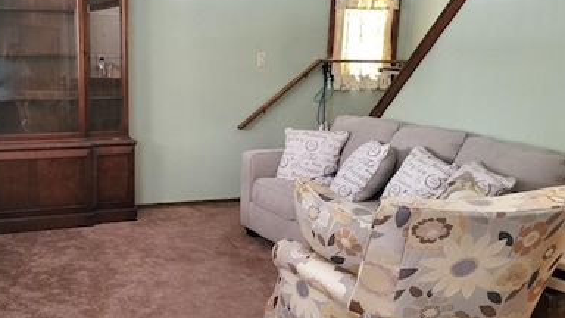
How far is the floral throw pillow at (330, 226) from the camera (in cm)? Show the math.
Endpoints: (294, 194), (374, 220)
True size ≈ 27.9 cm
Size in pixels = √((374 − 294)² + (220 − 194)²) = 84 px
Focal length ≈ 650 px
Distance from the camera = focal length × true size ÷ size in pixels = 650 × 27.9 ÷ 84 = 215.9 cm
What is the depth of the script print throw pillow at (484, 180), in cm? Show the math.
Endpoints: (448, 177), (516, 180)
True size ≈ 32.8 cm
Size in pixels = √((516 − 448)² + (180 − 177)²) = 68 px
Distance from the camera = focal length × true size ÷ size in pixels = 650 × 32.8 ÷ 68 = 313.5 cm
